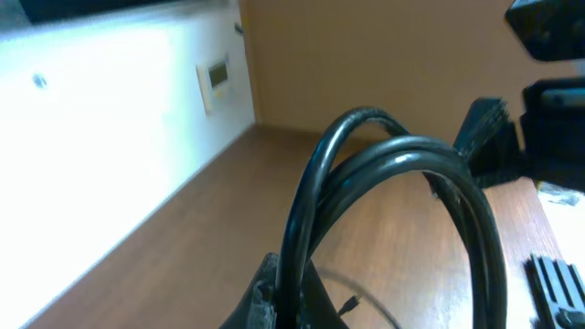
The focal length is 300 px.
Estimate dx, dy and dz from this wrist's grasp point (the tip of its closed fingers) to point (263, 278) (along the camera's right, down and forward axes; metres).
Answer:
(-0.007, -0.005, -0.020)

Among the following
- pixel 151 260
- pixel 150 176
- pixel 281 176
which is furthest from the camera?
pixel 281 176

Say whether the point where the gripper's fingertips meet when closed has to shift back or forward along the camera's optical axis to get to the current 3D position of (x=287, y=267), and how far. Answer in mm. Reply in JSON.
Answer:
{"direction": "back", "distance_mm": 22}

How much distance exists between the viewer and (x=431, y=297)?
47.6 cm

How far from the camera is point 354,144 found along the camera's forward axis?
85.0 centimetres

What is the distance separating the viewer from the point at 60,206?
48.8 centimetres

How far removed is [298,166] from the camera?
31.78 inches

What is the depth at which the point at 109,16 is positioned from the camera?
20.00 inches

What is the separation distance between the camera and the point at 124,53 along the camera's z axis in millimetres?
545

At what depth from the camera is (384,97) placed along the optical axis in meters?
0.83

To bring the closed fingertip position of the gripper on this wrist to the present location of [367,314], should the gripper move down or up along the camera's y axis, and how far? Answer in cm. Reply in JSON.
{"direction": "down", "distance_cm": 19.8}

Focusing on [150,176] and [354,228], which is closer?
[354,228]

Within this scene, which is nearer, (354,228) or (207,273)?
(207,273)

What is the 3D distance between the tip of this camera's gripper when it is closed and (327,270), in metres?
0.46

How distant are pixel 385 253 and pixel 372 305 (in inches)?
4.40

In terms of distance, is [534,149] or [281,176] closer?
[534,149]

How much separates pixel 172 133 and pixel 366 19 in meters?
0.56

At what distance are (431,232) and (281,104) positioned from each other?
59.9 centimetres

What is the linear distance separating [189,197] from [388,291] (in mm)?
487

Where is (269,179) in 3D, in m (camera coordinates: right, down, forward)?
(-0.062, 0.037, 0.765)

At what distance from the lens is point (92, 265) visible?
0.56m

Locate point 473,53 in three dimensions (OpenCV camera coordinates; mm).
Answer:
(426, -263, 693)

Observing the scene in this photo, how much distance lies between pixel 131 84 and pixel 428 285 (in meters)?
0.65

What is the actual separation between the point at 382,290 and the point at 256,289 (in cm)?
48.3

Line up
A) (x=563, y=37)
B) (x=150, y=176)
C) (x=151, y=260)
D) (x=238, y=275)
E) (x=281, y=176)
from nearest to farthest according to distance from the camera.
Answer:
1. (x=563, y=37)
2. (x=238, y=275)
3. (x=151, y=260)
4. (x=150, y=176)
5. (x=281, y=176)

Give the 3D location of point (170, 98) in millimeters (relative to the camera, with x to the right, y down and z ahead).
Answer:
(-276, -151, 666)

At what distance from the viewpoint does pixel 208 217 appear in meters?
0.66
